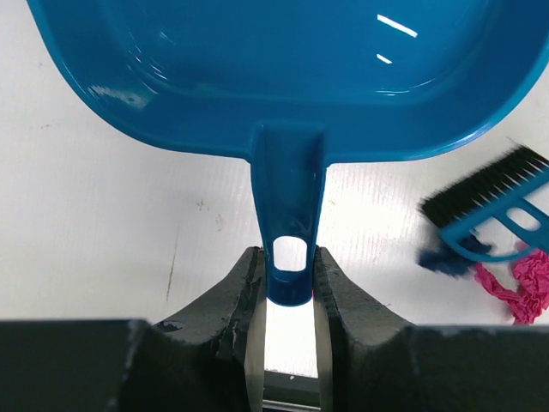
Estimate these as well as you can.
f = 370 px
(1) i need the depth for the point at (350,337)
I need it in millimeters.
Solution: The point at (350,337) sits about 62 mm away.
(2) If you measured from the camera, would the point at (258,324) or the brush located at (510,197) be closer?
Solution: The point at (258,324), by the look of it.
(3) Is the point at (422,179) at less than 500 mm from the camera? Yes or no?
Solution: yes
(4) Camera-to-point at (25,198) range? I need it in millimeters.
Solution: About 292 mm from the camera.
